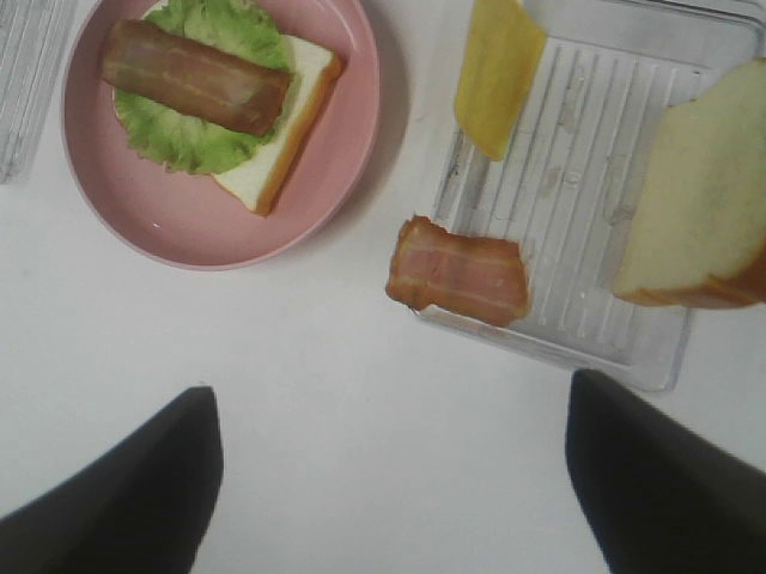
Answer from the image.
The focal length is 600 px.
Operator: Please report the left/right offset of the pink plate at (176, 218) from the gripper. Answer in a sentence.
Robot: Seen from the wrist camera, the pink plate is offset from the fingertips by 0.126 m left.
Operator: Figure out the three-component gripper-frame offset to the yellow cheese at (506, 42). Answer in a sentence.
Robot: The TCP reaches the yellow cheese at (506, 42) after a tool-frame translation of 0.070 m right, 0.069 m up and 0.237 m forward.
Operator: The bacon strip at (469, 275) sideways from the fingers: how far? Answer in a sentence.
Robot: The horizontal offset in the image from the tool tip to the bacon strip at (469, 275) is 0.054 m right.
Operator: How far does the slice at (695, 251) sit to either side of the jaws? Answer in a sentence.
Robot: The side-to-side move that centers the gripper on the slice at (695, 251) is 0.130 m right.
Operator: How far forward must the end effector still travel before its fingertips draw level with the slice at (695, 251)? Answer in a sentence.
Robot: The remaining forward travel before the fingers are even with the slice at (695, 251) is 0.128 m.
